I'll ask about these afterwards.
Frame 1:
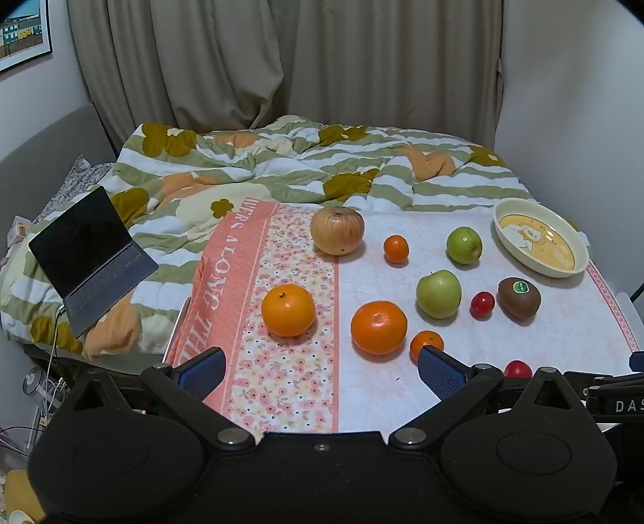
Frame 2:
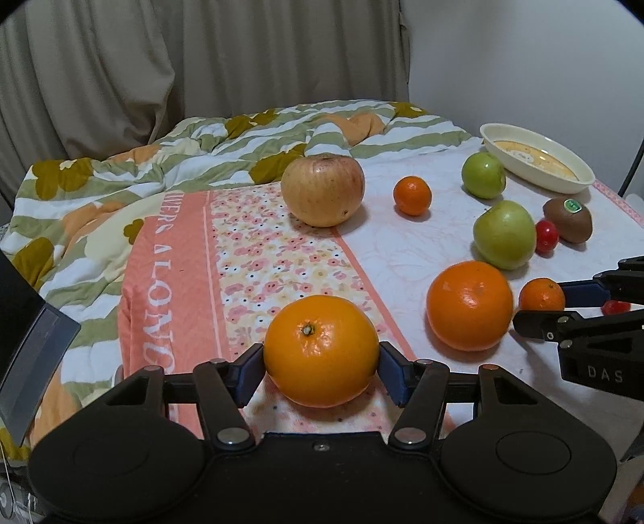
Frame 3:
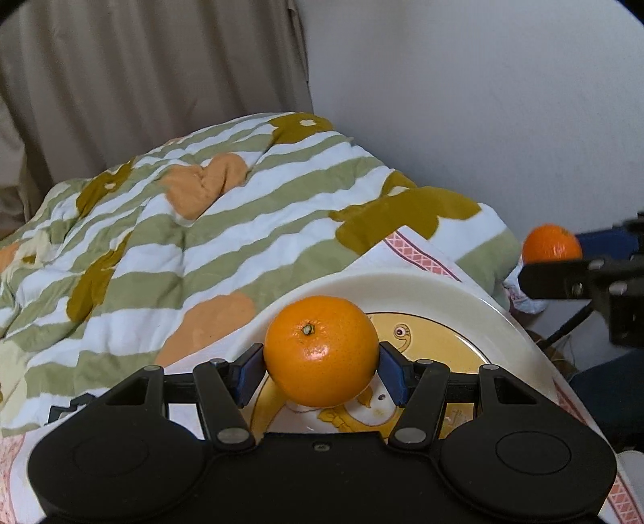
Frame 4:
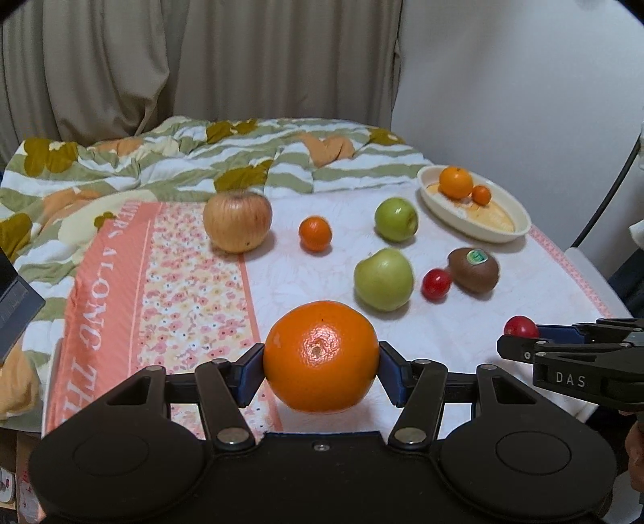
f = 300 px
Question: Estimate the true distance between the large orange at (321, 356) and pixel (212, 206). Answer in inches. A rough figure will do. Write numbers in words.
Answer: Eight inches

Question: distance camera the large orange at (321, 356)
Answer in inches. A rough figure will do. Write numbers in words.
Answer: Five inches

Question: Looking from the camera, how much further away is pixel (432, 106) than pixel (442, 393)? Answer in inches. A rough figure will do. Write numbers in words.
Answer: Forty inches

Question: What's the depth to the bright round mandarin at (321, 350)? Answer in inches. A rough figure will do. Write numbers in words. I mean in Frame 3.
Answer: Five inches

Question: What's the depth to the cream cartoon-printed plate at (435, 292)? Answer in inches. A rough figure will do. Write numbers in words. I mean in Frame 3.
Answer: Seven inches

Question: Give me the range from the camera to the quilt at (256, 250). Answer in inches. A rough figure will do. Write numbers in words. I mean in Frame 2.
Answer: Ten inches

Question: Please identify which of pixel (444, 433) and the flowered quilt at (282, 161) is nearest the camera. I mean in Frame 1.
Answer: Pixel (444, 433)

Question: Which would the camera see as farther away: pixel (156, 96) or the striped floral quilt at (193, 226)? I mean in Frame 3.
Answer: Pixel (156, 96)

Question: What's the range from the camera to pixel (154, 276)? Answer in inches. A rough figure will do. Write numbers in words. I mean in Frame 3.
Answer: Eighteen inches

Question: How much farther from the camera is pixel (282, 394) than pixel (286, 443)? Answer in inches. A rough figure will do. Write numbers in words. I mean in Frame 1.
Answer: Nine inches

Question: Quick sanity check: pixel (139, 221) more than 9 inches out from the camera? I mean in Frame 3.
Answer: Yes

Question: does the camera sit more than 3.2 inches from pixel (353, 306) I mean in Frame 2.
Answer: Yes

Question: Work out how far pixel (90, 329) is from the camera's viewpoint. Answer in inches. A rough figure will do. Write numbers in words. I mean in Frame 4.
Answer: Eight inches

